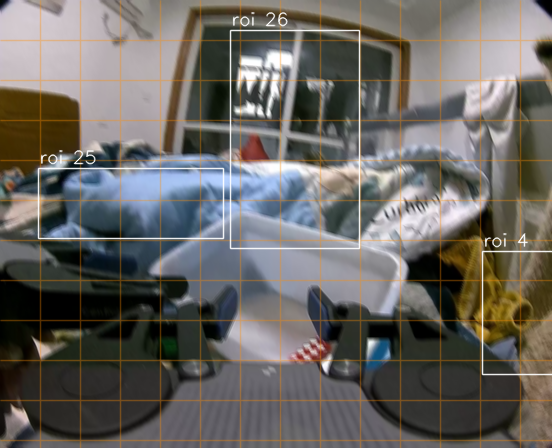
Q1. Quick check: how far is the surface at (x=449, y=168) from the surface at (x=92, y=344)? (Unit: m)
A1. 0.53 metres

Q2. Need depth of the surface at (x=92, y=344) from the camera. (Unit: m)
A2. 0.05 metres

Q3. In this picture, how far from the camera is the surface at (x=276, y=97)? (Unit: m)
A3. 2.28 metres

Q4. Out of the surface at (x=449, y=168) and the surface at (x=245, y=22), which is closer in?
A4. the surface at (x=449, y=168)

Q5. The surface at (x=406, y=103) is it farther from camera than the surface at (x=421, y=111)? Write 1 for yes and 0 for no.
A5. 1

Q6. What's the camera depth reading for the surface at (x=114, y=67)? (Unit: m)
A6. 1.71 metres

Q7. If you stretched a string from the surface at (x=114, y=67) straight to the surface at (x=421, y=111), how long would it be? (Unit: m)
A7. 2.52 metres

